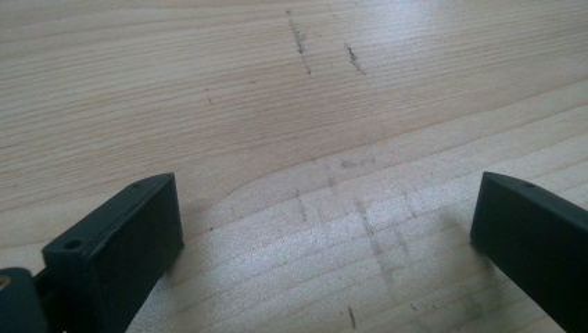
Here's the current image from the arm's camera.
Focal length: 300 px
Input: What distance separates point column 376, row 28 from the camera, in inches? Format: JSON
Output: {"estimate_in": 6}
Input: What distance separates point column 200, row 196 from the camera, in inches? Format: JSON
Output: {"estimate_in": 4}
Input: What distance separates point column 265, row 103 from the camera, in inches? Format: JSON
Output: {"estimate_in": 5}
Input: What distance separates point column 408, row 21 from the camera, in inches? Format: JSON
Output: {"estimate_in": 6}
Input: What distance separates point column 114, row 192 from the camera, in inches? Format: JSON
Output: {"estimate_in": 4}
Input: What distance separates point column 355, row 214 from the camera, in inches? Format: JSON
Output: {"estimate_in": 4}
